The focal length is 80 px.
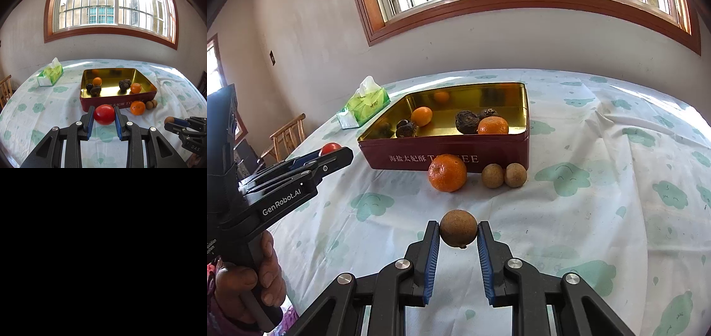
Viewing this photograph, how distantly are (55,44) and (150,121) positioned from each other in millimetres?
923

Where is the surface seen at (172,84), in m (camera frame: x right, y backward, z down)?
(0.405, -0.341, -0.021)

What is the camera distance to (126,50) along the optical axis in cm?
66.5

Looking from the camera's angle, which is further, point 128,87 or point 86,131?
point 128,87

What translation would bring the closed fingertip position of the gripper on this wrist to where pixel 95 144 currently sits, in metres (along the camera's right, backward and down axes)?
(-0.018, -0.006, 0.084)

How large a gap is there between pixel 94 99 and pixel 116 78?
0.668 feet

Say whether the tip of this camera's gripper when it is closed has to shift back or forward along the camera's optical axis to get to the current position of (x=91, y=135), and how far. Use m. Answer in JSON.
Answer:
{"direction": "forward", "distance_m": 0.022}

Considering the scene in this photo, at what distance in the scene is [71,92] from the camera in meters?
0.275

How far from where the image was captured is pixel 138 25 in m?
0.668

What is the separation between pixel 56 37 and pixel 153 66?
0.936 metres

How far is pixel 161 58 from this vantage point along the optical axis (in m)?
0.673

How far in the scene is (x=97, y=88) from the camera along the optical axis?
25.0 centimetres

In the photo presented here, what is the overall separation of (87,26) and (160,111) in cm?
83.7

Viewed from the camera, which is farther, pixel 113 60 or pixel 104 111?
pixel 113 60

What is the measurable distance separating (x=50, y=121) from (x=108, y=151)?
164 millimetres

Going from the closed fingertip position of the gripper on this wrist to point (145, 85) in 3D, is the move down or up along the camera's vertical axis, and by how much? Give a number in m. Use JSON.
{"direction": "up", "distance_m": 0.041}

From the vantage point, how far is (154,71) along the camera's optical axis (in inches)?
18.42

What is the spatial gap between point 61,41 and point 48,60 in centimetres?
27.1

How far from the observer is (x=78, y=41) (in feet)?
2.020

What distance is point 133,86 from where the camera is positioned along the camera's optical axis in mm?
264

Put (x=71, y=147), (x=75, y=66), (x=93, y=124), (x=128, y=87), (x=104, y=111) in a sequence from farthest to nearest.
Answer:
(x=75, y=66) > (x=128, y=87) > (x=93, y=124) > (x=104, y=111) > (x=71, y=147)

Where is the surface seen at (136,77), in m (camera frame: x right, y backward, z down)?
(0.150, -0.348, -0.049)

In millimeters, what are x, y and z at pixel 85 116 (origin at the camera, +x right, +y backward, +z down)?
(-23, -94, 36)

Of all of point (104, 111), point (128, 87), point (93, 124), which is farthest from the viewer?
point (128, 87)

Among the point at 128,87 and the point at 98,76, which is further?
the point at 98,76

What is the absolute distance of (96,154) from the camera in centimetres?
11.6

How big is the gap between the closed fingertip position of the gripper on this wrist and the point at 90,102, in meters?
0.066
